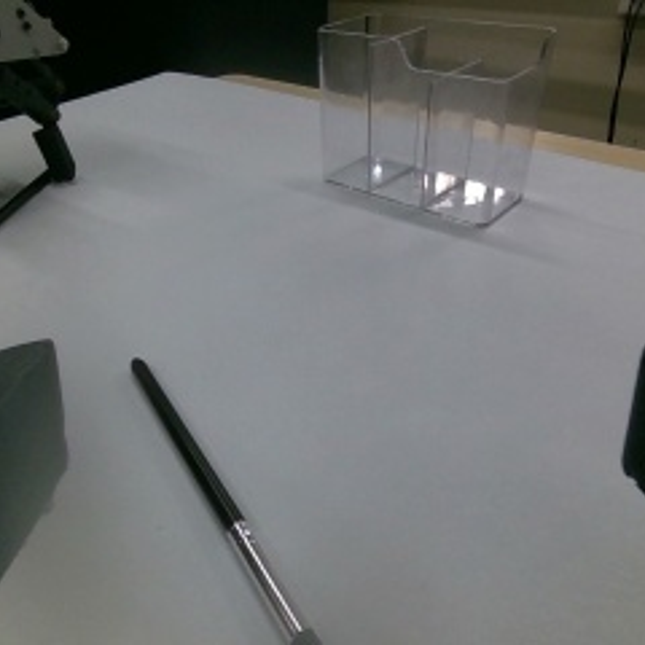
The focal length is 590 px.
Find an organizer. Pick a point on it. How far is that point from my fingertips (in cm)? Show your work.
Where the fingertips would meet: pixel (335, 354), depth ≈ 11.2 cm
Organizer: pixel (431, 81), depth ≈ 32.1 cm
Forward = object depth - fingertip depth = 32.1 - 11.2 = 20.9 cm
Right of the fingertips ≈ 7.0 cm
Down from the fingertips ≈ -13.8 cm
Distance = sqrt(forward^2 + right^2 + down^2) = sqrt(20.9^2 + 7.0^2 + (-13.8)^2) = 26.0 cm
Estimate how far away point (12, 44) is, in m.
0.344
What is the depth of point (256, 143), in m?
0.486
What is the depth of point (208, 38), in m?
1.149
